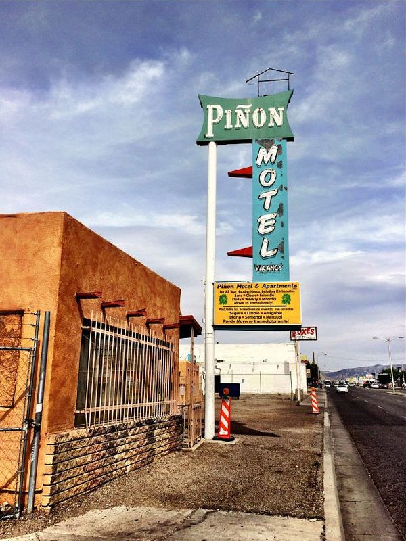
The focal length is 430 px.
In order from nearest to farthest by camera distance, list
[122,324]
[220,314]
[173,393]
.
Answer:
[122,324]
[173,393]
[220,314]

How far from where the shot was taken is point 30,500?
5.70 m

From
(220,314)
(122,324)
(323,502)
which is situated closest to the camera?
(323,502)

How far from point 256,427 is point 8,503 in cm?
1139

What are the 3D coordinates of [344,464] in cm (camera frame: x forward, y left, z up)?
(1026, -340, -465)

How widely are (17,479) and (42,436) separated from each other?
605 mm

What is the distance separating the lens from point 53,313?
636cm

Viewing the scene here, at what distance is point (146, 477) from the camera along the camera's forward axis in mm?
7809

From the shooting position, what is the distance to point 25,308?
21.1 ft

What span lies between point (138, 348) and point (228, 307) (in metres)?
4.75

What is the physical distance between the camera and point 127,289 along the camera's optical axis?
892 cm

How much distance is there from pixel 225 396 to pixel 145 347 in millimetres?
4021

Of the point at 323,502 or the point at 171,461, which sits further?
the point at 171,461

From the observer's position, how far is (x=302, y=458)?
33.2 feet

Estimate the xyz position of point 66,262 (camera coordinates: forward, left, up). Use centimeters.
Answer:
(669, 214, 12)

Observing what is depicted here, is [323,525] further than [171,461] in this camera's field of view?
No

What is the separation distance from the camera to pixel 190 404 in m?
11.3

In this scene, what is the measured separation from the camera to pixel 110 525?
543 centimetres

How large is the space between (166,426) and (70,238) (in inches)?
214

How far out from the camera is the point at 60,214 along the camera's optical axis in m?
6.67

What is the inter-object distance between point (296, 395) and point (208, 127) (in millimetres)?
34045

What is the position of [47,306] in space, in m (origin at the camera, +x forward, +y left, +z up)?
(6.40, 2.34, -0.53)

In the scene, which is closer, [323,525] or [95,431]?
[323,525]
